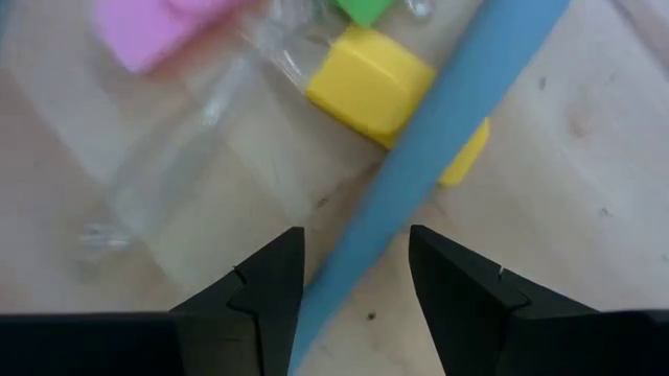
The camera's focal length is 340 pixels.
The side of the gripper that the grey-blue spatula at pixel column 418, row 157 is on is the right.
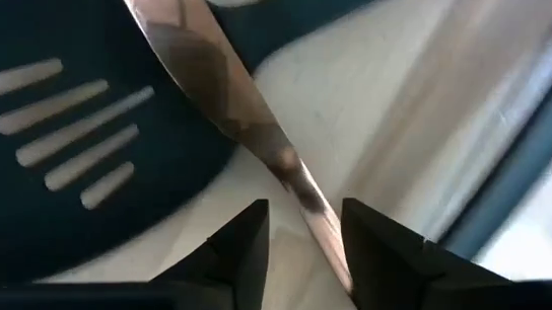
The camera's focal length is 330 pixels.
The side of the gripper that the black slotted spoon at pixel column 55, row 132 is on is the left.
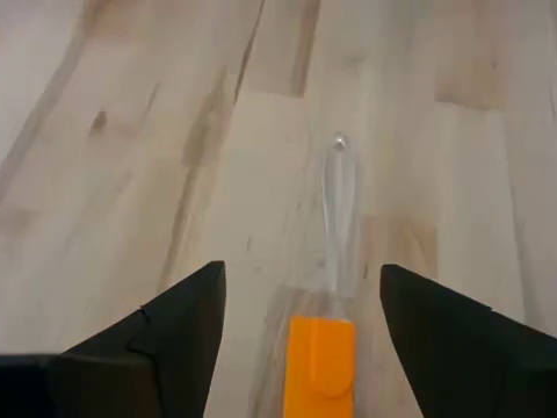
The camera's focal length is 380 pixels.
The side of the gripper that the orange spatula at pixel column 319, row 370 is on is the right.
